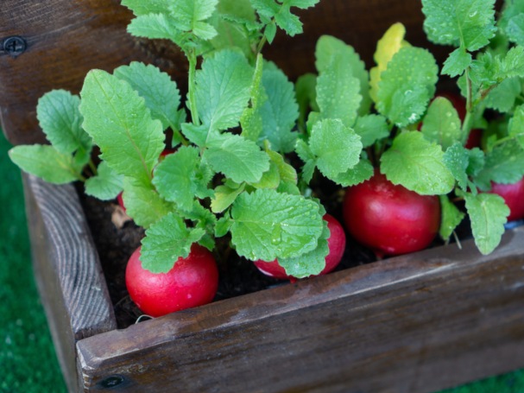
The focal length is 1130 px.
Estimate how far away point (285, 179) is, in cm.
45.8
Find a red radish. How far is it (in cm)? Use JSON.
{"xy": [390, 216], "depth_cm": 47.6}
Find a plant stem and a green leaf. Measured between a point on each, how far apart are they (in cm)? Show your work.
Plant stem: pixel (192, 85), depth ≈ 45.0 cm
Green leaf: pixel (121, 125), depth ≈ 44.7 cm
Gap in the image plane ≈ 3.2 cm
Depth gap = 45.0 − 44.7 = 0.3 cm
Straight-line distance = √(gap in the image plane² + depth gap²) = √(3.2² + 0.3²) = 3.2 cm
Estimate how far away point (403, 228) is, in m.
0.478
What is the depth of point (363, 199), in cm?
48.3
